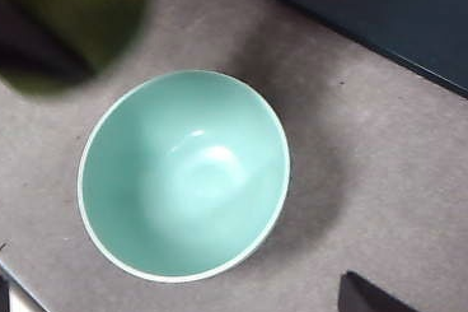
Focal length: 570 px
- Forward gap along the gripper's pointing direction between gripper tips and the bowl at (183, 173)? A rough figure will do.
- 23 cm
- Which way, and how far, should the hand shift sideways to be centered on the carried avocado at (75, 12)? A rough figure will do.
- Left by 3 cm
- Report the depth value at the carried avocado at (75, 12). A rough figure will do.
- 19 cm
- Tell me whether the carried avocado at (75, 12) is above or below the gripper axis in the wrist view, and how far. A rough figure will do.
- Up by 5 cm
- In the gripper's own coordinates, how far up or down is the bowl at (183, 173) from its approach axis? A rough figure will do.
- Down by 7 cm
